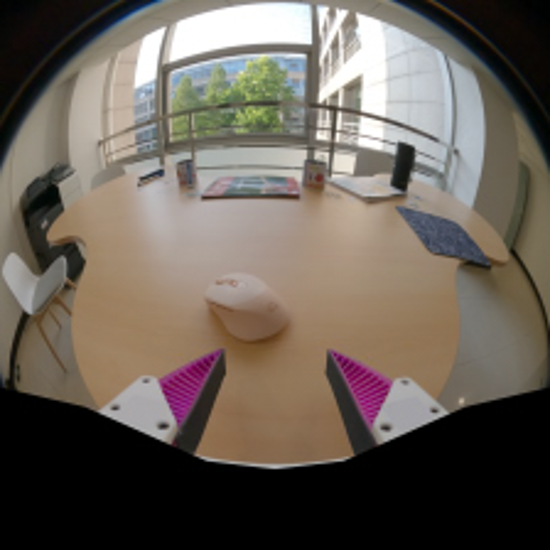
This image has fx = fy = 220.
[request] Quick check: the mouse wider than 0.04 m? (yes/no)
[reply] yes
[request] Where along the depth axis is the mouse, counting from the camera, in m? Roughly is fine.
[reply] 0.23
[request] I need the actual distance from the mouse at pixel [249, 310] to the small can at pixel [313, 170], not the on-screen one. [m] Roughly is fine.
[reply] 0.51
